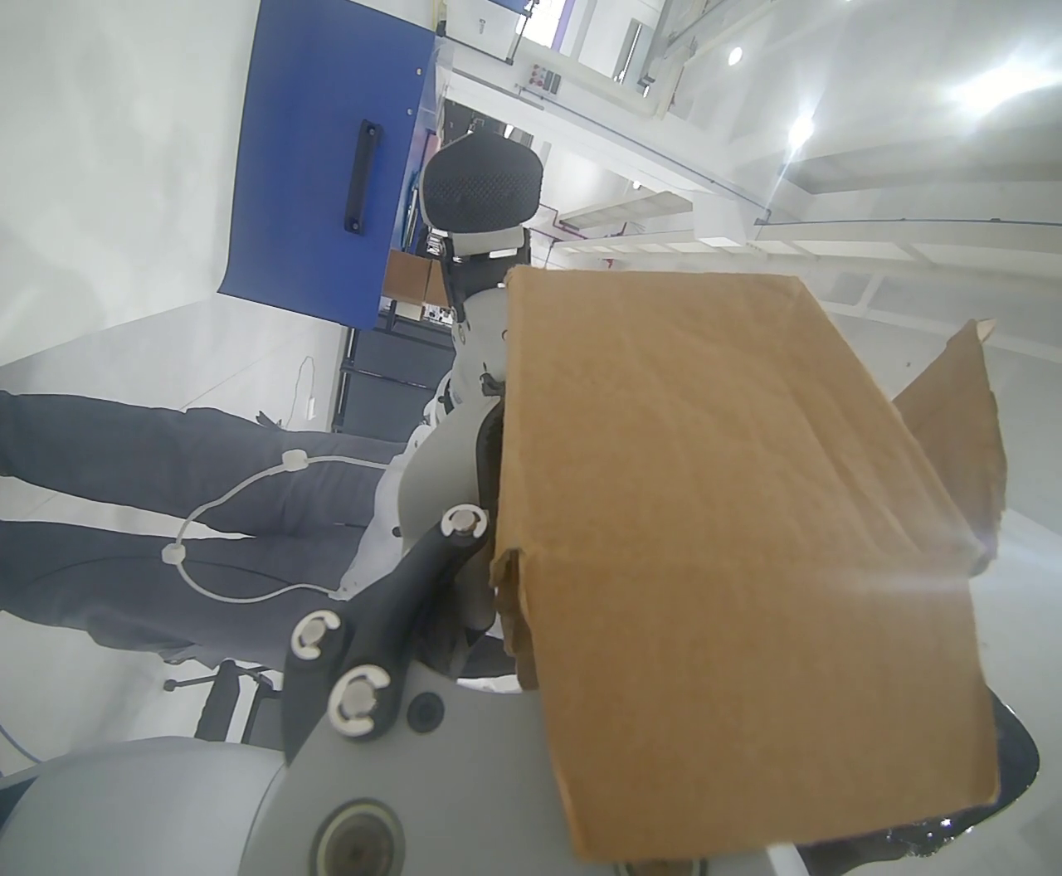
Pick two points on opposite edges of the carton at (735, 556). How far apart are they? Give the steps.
True size ≈ 12.2 cm
Edge pixels: (714, 273), (758, 847)
Size in pixels = √((758 - 714)² + (847 - 273)²) = 576 px
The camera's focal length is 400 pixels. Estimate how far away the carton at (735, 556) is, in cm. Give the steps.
Depth = focal length × true size / size in pixels = 400 × 12.2 / 576 = 8.5 cm
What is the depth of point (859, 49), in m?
3.453
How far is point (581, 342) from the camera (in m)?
0.094
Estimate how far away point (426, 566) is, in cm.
7.7
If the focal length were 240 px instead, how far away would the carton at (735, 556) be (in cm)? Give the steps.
Depth = focal length × true size / size in pixels = 240 × 12.2 / 576 = 5.1 cm
